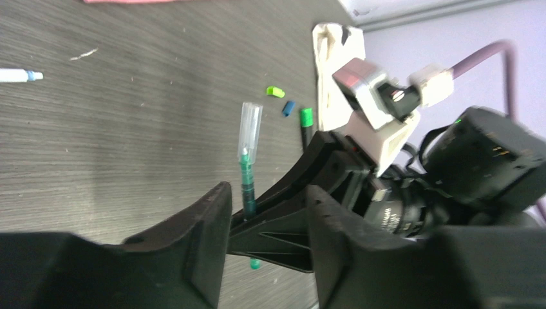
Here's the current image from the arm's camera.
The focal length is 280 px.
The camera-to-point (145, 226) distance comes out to 11 inches.
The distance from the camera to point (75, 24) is 9 inches.
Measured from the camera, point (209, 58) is 13 inches away.
